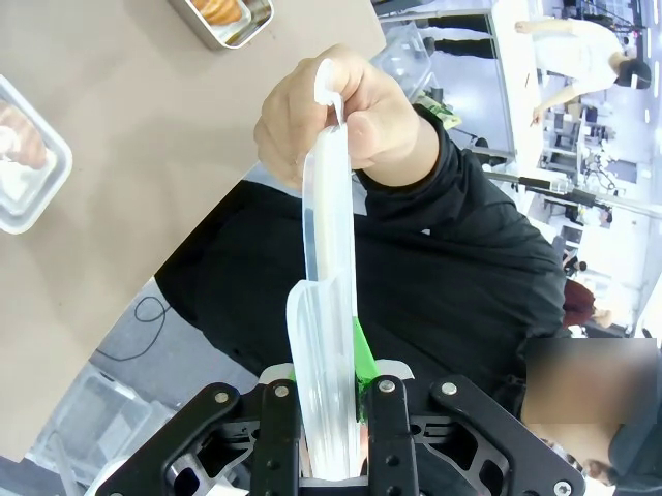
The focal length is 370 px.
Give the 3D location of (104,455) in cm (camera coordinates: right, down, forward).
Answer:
(-99.4, 87.0, 128.3)

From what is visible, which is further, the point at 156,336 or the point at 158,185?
the point at 156,336

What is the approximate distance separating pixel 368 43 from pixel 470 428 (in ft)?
2.920

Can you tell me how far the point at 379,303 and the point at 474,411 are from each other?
0.419 meters

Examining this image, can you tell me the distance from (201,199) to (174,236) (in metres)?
0.075

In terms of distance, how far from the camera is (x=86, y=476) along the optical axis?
121.7 centimetres

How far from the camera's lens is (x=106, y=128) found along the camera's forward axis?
446 mm

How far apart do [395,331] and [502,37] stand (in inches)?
55.47

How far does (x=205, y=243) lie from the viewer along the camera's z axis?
0.688m

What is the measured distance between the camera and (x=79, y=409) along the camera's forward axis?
1213 mm

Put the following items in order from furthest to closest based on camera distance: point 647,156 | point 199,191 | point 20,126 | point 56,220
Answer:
1. point 647,156
2. point 199,191
3. point 56,220
4. point 20,126

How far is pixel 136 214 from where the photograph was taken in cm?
51.6

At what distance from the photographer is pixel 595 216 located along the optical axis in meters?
3.688

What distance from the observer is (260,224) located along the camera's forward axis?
65.0cm

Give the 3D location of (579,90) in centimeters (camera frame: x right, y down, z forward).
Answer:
(140.8, -94.7, 165.4)

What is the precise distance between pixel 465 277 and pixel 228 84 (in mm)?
482

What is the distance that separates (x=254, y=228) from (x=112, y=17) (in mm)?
429

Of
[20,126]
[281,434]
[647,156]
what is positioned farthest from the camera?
[647,156]

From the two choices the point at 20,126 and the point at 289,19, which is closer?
the point at 20,126

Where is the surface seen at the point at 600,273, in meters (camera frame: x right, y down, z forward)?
(3.273, 0.192, 3.761)

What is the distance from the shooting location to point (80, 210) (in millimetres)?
449

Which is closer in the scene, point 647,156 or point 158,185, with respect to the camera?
point 158,185

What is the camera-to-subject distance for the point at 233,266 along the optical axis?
630mm
